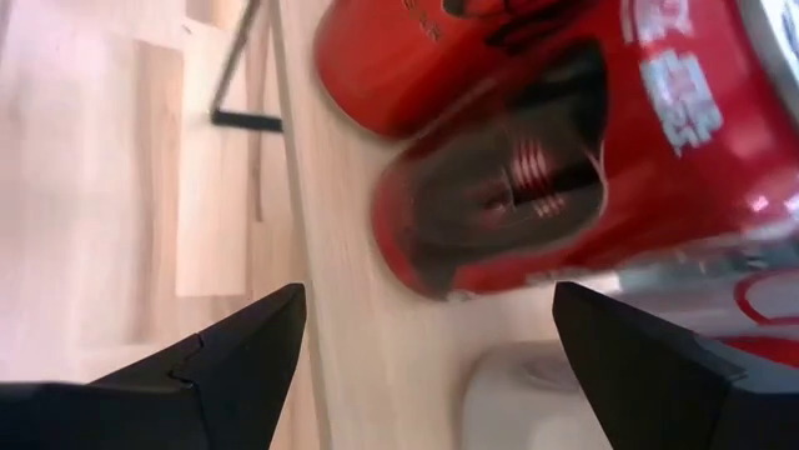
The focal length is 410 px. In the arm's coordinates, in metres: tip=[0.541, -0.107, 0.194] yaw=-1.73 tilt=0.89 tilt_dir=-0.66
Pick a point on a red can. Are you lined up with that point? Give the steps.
Red can: pixel (617, 158)
Spot straight below the gripper: (357, 320)
Error right in the picture ≈ 0.012 m
Error up in the picture ≈ 0.021 m
Picture right, in the arm's axes = (cos(yaw), sin(yaw)) = (cos(-1.73), sin(-1.73)) = (-0.159, -0.987)
Picture up, in the arm's axes = (-sin(yaw), cos(yaw)) = (0.987, -0.159)
Move = error right × picture right + error up × picture up = 0.012 × (-0.159, -0.987) + 0.021 × (0.987, -0.159) = (0.019, -0.015) m
New position = tip + move = (0.541, -0.107) + (0.019, -0.015) = (0.560, -0.122) m
Distance to move = √(0.019² + (-0.015)²) = 0.024 m
Lined up (within 0.02 m)? 0.024 ≥ 0.02, so no
